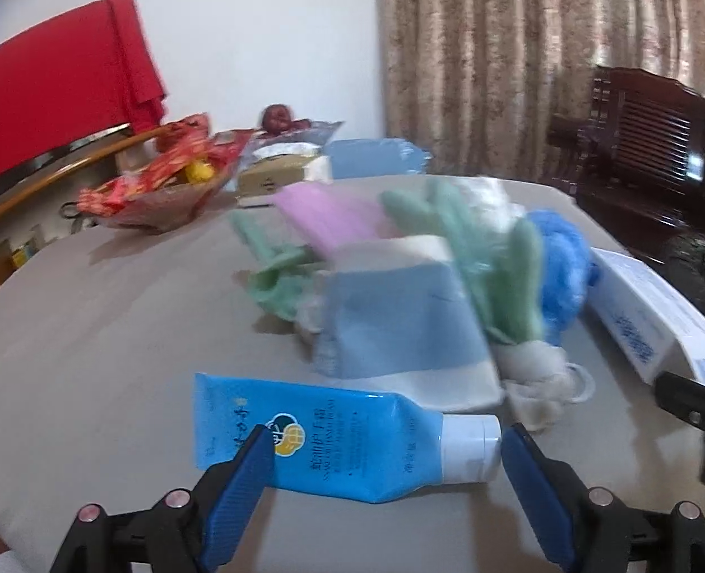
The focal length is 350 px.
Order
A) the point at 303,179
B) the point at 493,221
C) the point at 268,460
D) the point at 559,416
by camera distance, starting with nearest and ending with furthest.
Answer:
the point at 268,460
the point at 559,416
the point at 493,221
the point at 303,179

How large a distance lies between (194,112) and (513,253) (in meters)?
1.825

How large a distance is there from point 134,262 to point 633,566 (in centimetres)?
52.0

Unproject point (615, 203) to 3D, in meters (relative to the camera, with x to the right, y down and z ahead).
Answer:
(0.887, -0.328, 0.908)

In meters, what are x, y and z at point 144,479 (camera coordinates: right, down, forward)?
(-0.107, 0.089, 0.127)

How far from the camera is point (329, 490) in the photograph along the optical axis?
0.385ft

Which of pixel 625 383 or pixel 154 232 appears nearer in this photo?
pixel 625 383

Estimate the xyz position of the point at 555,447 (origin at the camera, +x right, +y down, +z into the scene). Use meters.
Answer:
(0.090, 0.070, 0.120)

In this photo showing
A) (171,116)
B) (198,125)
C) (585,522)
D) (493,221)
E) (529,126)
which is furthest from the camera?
(529,126)

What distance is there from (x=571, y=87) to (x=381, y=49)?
4.689 feet

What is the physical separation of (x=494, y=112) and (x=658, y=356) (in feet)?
6.953

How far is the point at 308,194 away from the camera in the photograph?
21.4 cm

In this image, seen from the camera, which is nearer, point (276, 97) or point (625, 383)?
point (625, 383)

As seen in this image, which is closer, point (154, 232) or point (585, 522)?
point (585, 522)

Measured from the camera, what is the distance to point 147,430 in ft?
0.505

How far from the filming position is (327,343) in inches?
5.45

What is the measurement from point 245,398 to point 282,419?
0.018 meters

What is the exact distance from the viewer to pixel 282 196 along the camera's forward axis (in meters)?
0.213

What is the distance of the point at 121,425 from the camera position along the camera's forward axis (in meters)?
0.157

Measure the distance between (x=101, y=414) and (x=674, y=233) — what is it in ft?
4.533

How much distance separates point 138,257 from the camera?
0.391m

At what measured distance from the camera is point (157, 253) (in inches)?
15.25

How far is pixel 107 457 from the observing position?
13.7cm
